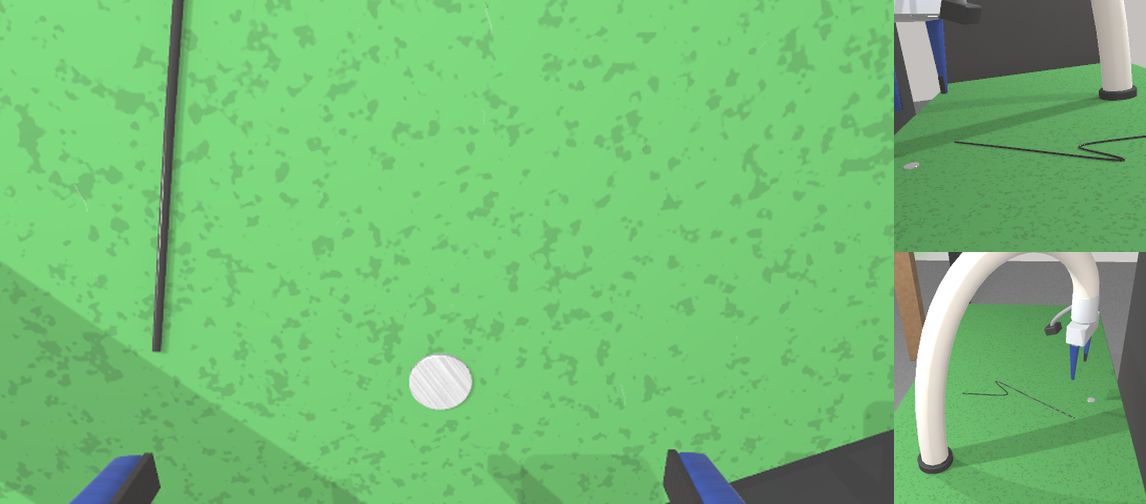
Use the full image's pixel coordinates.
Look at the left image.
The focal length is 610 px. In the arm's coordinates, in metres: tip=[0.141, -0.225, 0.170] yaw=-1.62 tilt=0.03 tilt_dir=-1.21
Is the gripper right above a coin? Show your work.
Coin: at (441, 380)
Spot straight below the gripper: (419, 274)
Error right in the image ≈ 0.006 m
Error up in the image ≈ -0.046 m
Image right, in the arm's axes = (cos(yaw), sin(yaw)) = (cos(-1.62), sin(-1.62)) = (-0.049, -0.999)
Image up, in the arm's axes = (-sin(yaw), cos(yaw)) = (0.999, -0.049)
Move = error right × image right + error up × image up = 0.006 × (-0.049, -0.999) + (-0.046) × (0.999, -0.049) = (-0.046, -0.004) m
Goal = tip + move = (0.141, -0.225) + (-0.046, -0.004) = (0.095, -0.229) m
Distance to move = √((-0.046)² + (-0.004)²) = 0.046 m
Lined up (within 0.02 m)? 0.046 ≥ 0.02, so no
